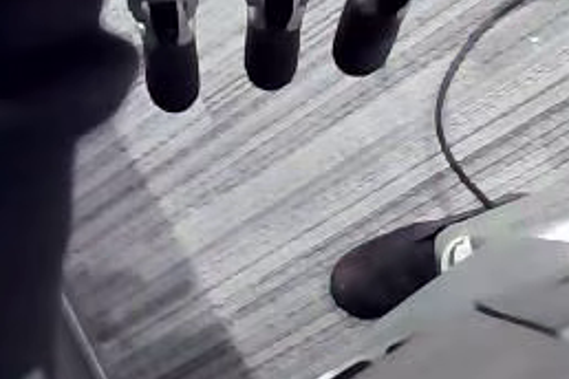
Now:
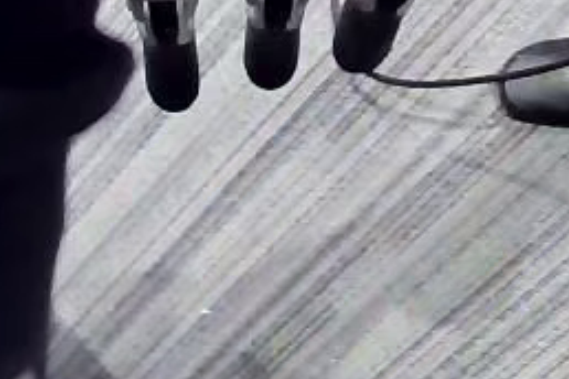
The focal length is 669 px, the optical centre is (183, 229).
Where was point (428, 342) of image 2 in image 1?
out of view
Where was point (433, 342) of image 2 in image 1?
out of view
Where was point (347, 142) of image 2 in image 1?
out of view
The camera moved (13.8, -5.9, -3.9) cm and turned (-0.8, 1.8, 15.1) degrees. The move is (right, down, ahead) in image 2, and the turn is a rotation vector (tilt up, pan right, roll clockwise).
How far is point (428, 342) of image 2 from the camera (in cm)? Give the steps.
Match in image 1: out of view, so can't triangulate
Estimated depth ~ 58.1 cm
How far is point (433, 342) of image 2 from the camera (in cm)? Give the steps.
Match in image 1: out of view, so can't triangulate
Estimated depth ~ 57.9 cm
